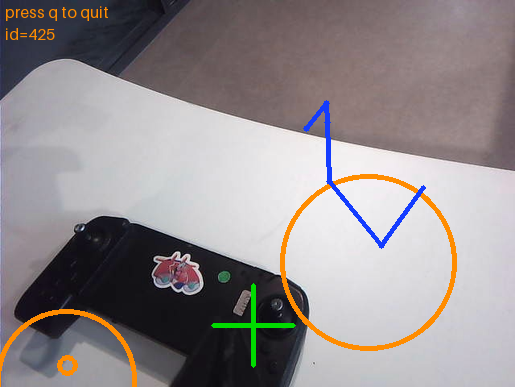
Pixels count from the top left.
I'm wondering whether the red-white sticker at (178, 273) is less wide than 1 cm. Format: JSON {"value": false}
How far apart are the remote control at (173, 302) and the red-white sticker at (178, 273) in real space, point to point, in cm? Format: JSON {"value_cm": 2.4}
